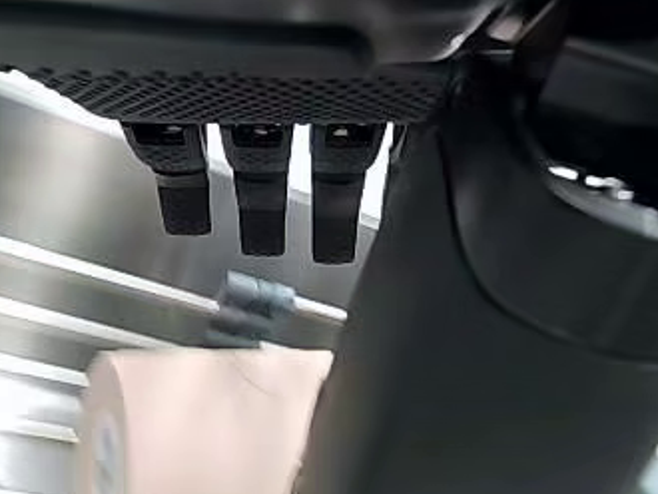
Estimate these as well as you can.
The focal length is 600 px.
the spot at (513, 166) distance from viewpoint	6.2 centimetres
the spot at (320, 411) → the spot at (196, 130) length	7.7 centimetres
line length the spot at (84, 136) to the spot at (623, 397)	32.5 centimetres
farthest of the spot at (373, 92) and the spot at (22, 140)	The spot at (22, 140)
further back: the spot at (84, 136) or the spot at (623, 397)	The spot at (84, 136)
